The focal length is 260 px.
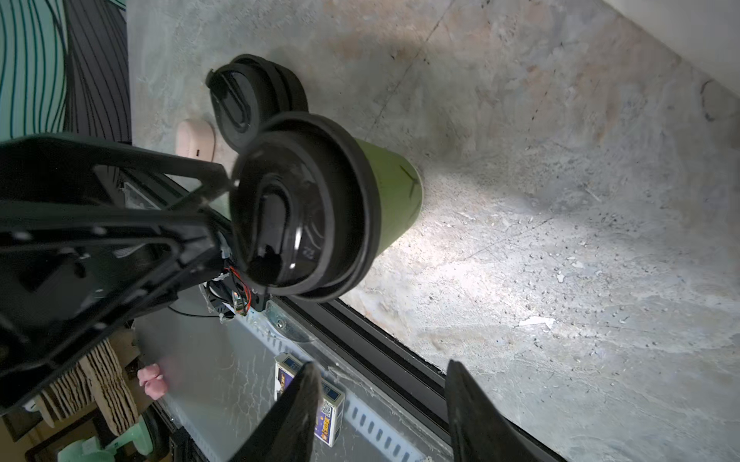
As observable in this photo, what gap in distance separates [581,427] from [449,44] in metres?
0.272

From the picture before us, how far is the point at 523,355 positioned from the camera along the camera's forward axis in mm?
196

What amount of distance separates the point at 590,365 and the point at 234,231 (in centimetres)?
23.7

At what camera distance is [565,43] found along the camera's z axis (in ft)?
0.500

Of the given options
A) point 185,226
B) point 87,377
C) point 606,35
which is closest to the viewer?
point 185,226

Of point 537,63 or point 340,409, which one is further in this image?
point 340,409

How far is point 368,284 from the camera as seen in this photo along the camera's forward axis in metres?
0.253

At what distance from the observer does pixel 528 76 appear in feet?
0.537

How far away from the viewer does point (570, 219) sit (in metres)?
0.167

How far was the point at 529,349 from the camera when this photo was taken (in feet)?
0.633

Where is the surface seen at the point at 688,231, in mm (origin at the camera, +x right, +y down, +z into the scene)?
(168, 2, 142)

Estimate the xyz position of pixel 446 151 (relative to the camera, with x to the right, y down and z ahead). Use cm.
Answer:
(5.0, -5.4, 19.6)

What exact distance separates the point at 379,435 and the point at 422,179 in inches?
10.11

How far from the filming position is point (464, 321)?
0.699 feet

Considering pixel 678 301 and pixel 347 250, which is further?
pixel 678 301

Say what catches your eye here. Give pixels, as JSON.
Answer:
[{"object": "cup", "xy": [384, 201]}]

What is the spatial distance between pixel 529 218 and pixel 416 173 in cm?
8.5

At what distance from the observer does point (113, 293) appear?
95 millimetres
